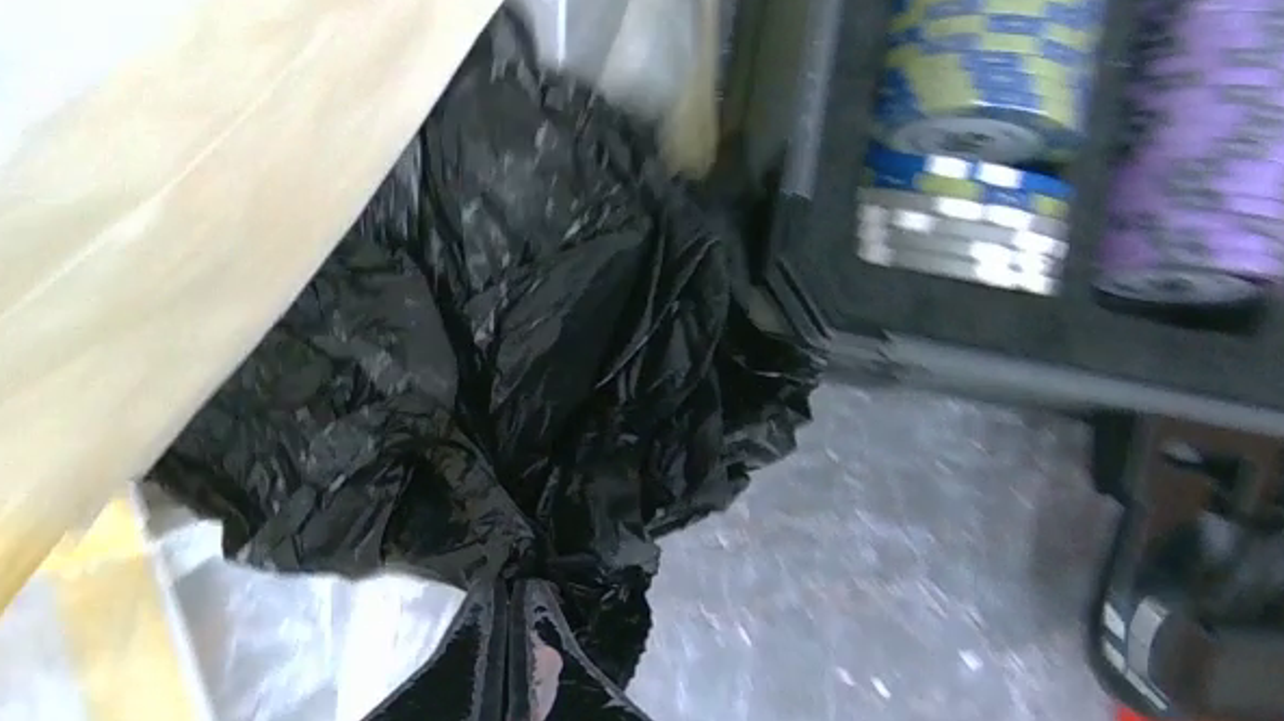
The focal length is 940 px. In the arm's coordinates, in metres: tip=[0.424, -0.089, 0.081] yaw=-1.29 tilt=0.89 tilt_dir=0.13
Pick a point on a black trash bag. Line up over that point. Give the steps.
Black trash bag: pixel (516, 397)
Where the gripper would land: (483, 583)
Error right in the picture: about 0.005 m
Error up in the picture: about 0.034 m
Picture right, in the arm's axes = (cos(yaw), sin(yaw)) = (cos(-1.29), sin(-1.29)) = (0.277, -0.961)
Picture up, in the arm's axes = (-sin(yaw), cos(yaw)) = (0.961, 0.277)
Move = error right * picture right + error up * picture up = 0.005 * (0.277, -0.961) + 0.034 * (0.961, 0.277) = (0.034, 0.005) m
Target = tip + move = (0.424, -0.089) + (0.034, 0.005) = (0.458, -0.084) m
Length of the move = sqrt(0.034^2 + 0.005^2) = 0.034 m
Already lined up (within 0.02 m)? 0.034 >= 0.02, so no
